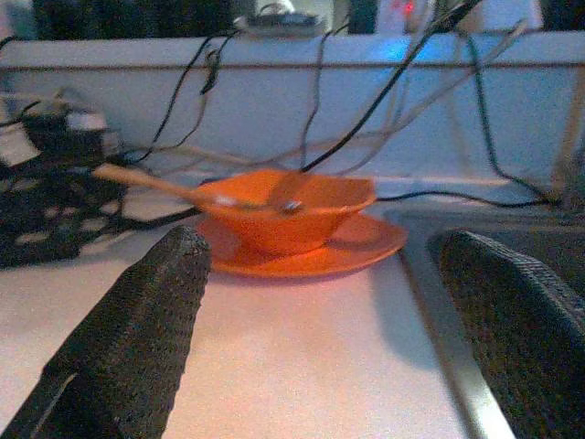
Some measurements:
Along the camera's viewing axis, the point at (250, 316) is 283 millimetres out.
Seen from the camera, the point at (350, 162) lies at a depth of 575 millimetres.
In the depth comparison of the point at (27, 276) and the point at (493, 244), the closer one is the point at (493, 244).
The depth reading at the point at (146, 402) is 65 millimetres.
